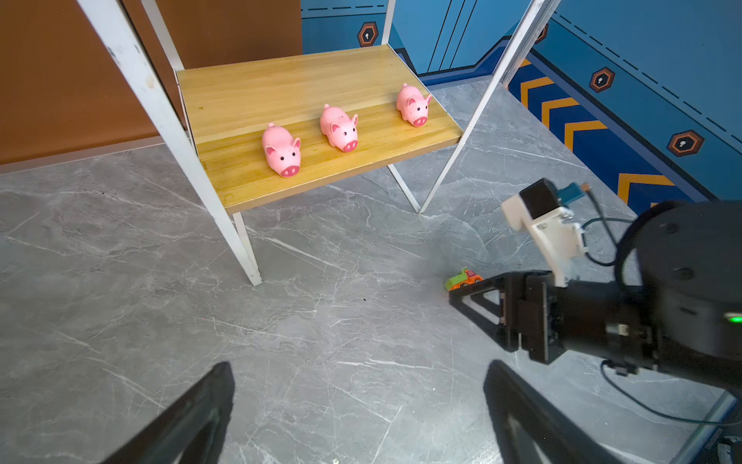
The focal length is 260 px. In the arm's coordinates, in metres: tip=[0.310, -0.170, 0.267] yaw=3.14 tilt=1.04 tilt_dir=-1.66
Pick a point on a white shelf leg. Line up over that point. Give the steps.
White shelf leg: pixel (125, 49)
Spot straight below the gripper: (326, 397)
Gap right in the image ≈ -0.110 m
Gap up in the image ≈ 0.118 m
Image right, in the arm's axes = (cos(yaw), sin(yaw)) = (cos(3.14), sin(3.14)) = (-1.000, 0.002)
Image up, in the arm's axes = (-sin(yaw), cos(yaw)) = (-0.002, -1.000)
Move = gap right · image right + gap up · image up = -0.110 · (-1.000, 0.002) + 0.118 · (-0.002, -1.000) = (0.110, -0.118) m
Goal = tip + move = (0.310, -0.170) + (0.110, -0.118) = (0.420, -0.288) m
Distance to move = √(0.110² + (-0.118)²) = 0.161 m
Lined up before moving (within 0.02 m)? 0.161 ≥ 0.02, so no
